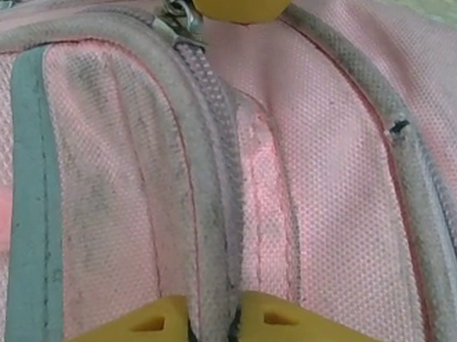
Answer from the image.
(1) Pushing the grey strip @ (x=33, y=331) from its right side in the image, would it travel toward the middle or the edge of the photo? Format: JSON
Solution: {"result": "the edge"}
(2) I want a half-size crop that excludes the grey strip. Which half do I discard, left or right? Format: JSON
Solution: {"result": "left"}
